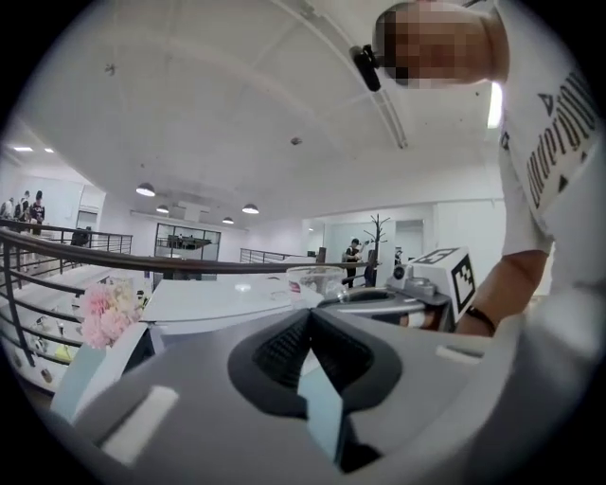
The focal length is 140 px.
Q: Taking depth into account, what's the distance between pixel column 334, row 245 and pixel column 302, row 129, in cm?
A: 393.3 centimeters
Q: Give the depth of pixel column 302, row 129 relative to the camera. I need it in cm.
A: 256.1 centimeters
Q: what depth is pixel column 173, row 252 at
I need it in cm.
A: 520.1 centimeters
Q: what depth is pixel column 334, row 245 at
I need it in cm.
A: 531.1 centimeters
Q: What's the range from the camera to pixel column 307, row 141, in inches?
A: 115.5 inches
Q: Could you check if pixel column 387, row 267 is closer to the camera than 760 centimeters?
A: Yes
